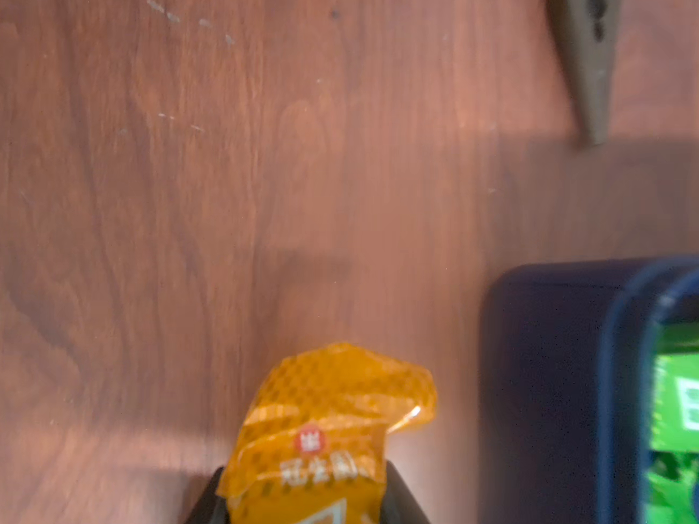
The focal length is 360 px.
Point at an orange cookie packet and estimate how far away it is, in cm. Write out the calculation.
Position in the image: (301, 487)
Endpoints: (237, 442), (383, 495)
Size in the image = √((383 − 237)² + (495 − 442)²) = 155 px
Real size ≈ 3.0 cm
Depth = focal length × real size ÷ size in the image = 360 × 3.0 ÷ 155 = 7.0 cm
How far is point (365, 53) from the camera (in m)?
0.14
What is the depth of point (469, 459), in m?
0.14
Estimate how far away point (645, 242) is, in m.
0.14
